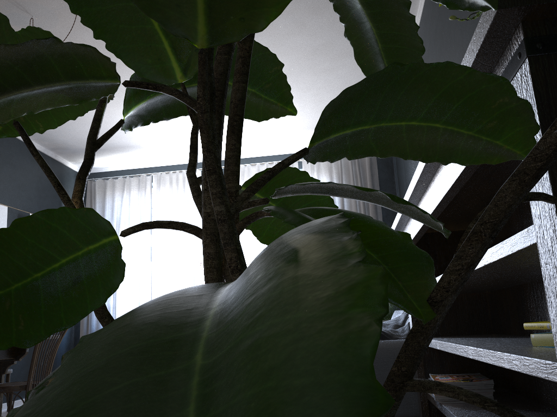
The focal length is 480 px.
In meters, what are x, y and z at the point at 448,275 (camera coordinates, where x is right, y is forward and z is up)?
(0.10, 0.29, -0.04)

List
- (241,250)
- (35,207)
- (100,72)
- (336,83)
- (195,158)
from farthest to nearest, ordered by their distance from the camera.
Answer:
1. (35,207)
2. (336,83)
3. (195,158)
4. (100,72)
5. (241,250)

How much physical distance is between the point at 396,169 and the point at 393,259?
587cm

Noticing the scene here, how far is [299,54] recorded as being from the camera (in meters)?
4.18

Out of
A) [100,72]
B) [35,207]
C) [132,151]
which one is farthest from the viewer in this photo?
[132,151]

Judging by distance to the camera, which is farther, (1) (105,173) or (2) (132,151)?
(1) (105,173)

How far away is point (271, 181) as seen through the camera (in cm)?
57

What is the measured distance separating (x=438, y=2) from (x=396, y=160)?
216 inches

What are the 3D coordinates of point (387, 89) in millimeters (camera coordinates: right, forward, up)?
(87, 384, 101)

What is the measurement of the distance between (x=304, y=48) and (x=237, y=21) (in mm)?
4039

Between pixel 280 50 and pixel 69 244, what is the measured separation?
4.01 m

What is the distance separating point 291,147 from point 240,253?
19.9ft

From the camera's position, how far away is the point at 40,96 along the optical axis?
40 centimetres

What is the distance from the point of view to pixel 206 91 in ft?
1.04

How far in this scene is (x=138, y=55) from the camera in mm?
506

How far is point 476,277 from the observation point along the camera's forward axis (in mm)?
1460

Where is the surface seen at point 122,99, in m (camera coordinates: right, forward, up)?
(-1.56, 4.82, 1.17)

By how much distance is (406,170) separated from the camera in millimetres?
5137

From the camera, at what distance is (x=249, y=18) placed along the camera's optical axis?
29 centimetres

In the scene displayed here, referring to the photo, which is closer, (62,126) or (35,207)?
(62,126)

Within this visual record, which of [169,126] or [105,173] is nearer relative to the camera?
[169,126]

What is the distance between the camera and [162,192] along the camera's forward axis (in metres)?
6.31

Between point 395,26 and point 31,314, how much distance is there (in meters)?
0.47
